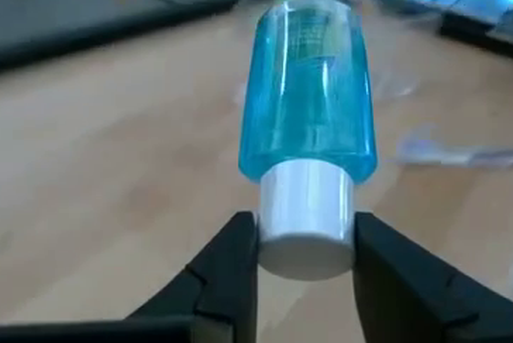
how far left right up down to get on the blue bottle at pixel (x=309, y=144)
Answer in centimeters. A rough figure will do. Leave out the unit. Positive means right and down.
[0, -2]

